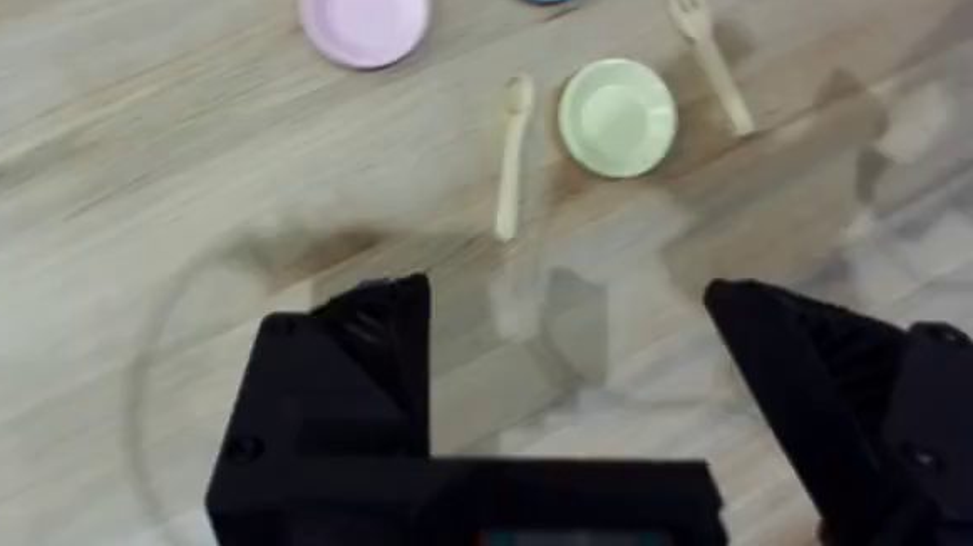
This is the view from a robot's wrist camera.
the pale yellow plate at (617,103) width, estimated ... 8.0 centimeters
